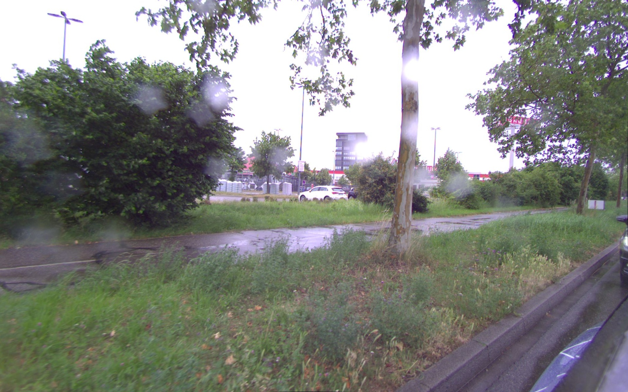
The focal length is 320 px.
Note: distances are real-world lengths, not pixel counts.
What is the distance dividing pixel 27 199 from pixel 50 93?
7.93 ft

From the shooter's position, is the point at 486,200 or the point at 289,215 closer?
the point at 289,215

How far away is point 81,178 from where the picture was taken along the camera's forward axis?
27.9ft

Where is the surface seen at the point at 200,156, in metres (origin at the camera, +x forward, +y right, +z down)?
(8.84, -2.99, -0.93)

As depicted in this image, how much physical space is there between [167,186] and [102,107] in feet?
7.63

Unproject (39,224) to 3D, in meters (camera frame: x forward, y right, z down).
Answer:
(8.59, -7.16, 0.81)

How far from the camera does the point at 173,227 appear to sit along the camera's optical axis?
9438 millimetres

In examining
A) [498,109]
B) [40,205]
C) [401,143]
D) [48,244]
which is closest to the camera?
[401,143]

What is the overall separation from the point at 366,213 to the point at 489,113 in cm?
707

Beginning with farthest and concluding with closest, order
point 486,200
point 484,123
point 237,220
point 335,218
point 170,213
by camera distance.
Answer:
point 486,200 > point 484,123 > point 335,218 > point 237,220 > point 170,213

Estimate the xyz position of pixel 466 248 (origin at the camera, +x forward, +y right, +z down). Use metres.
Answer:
(7.31, 3.53, 1.22)

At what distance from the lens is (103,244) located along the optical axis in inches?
288

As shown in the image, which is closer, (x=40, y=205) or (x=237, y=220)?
(x=40, y=205)

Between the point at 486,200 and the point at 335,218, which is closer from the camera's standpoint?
the point at 335,218

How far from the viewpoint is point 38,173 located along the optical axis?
7.57 m

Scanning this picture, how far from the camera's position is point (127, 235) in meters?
8.11

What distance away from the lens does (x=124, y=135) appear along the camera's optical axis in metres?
9.02

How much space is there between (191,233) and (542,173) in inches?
1358

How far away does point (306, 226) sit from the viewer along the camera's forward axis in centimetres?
1154

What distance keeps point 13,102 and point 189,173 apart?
190 inches

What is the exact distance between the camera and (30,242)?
7068mm

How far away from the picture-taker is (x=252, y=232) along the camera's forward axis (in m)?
9.71

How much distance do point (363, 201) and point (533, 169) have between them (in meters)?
32.7
